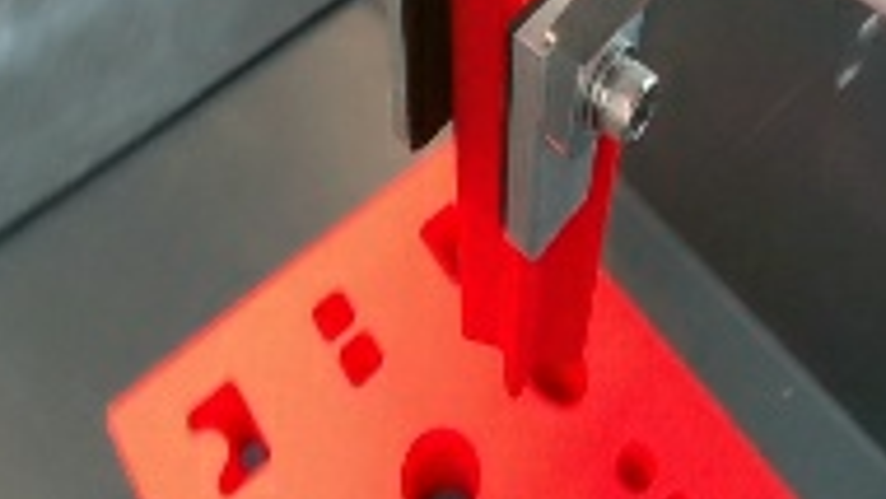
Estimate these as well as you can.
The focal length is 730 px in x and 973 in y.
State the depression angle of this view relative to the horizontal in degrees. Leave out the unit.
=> 51
